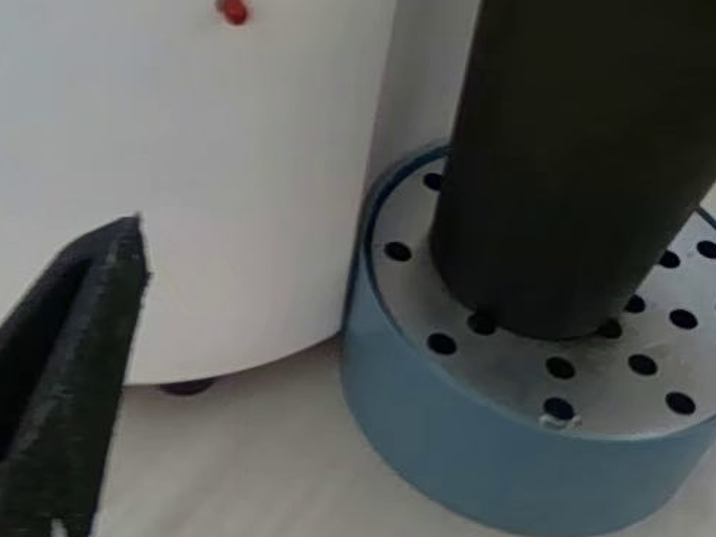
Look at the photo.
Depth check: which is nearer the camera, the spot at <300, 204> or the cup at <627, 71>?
the cup at <627, 71>
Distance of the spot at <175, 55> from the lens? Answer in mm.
190 millimeters
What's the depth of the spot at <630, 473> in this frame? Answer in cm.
24.4 centimeters
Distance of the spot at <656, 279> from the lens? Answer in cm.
27.7 centimeters
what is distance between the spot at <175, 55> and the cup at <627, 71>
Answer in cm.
8.9 centimeters
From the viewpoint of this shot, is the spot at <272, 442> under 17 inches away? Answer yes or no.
yes
